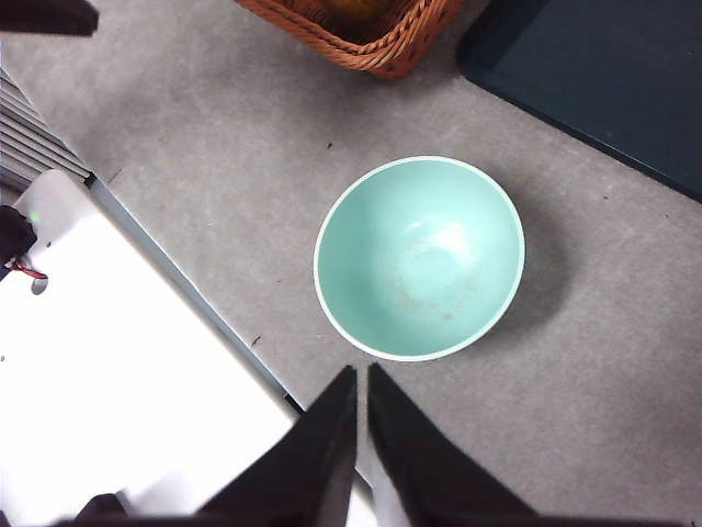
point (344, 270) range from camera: 12 inches.
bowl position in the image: (419, 258)
